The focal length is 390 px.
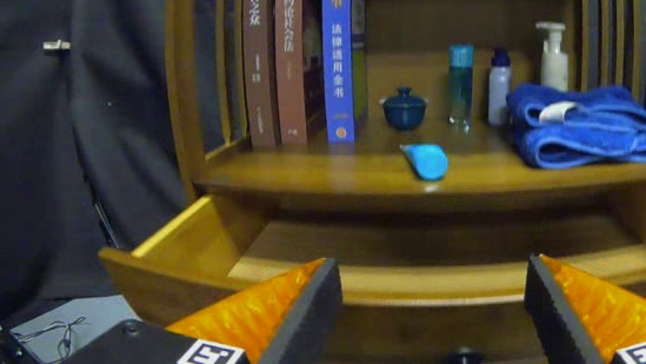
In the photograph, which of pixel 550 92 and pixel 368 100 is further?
pixel 368 100

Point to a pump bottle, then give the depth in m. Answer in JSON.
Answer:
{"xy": [553, 56], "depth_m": 0.463}

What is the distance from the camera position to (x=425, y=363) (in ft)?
0.765

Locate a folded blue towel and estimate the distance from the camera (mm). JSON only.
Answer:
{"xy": [591, 114], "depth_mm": 329}

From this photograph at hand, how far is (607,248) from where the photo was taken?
0.353 metres

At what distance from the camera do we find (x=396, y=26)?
23.05 inches

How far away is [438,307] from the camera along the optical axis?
0.204 meters

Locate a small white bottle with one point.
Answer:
(499, 88)

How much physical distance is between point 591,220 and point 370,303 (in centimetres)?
37.1

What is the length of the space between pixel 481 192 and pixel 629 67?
31.0 cm

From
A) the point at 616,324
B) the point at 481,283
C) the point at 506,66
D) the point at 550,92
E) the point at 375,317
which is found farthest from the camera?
the point at 506,66

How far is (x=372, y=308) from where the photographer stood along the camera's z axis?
0.703ft

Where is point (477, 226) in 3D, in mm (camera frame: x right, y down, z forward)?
(193, 71, 468)

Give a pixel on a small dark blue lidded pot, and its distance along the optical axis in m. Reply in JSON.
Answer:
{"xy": [403, 110], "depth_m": 0.531}

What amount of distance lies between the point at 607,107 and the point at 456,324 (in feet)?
1.051

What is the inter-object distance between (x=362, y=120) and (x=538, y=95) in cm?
27.9

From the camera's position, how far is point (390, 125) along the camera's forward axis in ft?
1.858

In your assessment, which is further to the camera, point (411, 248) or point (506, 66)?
point (506, 66)

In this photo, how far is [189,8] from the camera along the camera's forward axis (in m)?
0.344

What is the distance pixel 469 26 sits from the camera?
55.5cm

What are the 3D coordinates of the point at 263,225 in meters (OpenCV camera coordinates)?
(-0.084, 0.069, 0.527)

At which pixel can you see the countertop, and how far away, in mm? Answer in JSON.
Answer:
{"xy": [336, 175], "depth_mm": 395}
